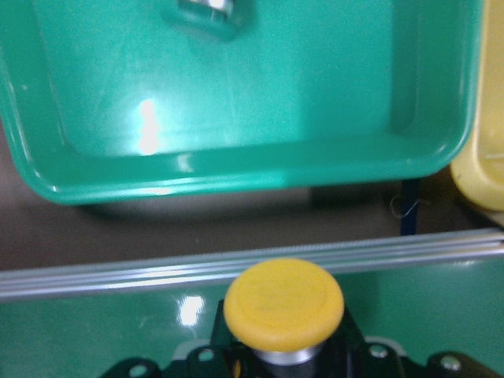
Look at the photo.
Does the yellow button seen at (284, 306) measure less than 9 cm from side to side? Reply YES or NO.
YES.
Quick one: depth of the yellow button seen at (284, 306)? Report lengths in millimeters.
Approx. 118 mm.
